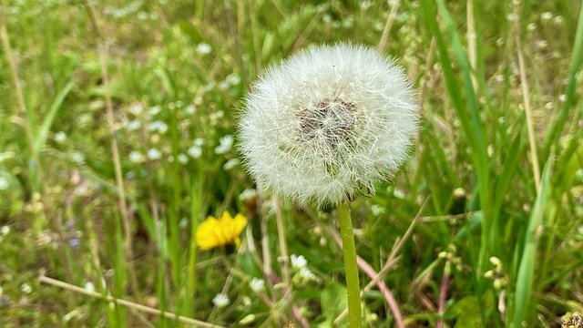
How far apart, point to point, are the grass blade at (51, 117) and the seed head center at (327, 121), in centimetres? 23.7 cm
Could you tell me the width of the seed head center, in centimetres? 1.4 cm
How wide is the brown twig at (526, 106) from the gripper's point of view, in centimetres? 0.2 cm
Which is nearer in depth, the brown twig at (526, 106) or the grass blade at (51, 117)? the brown twig
Quick check: width of the grass blade at (51, 117), in centimetres? 0.4 cm
